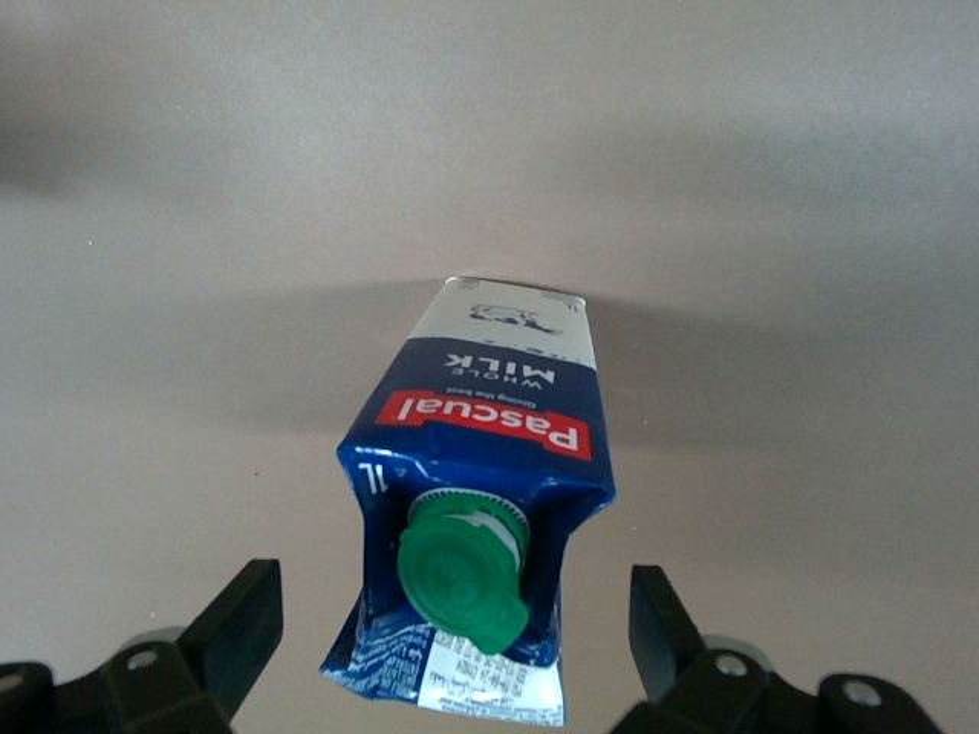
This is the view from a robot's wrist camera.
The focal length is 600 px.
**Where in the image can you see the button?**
I'd need a view that shows the button, and this one doesn't.

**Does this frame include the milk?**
yep

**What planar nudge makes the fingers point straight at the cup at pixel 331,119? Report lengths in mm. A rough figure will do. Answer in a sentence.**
I can't see the cup here.

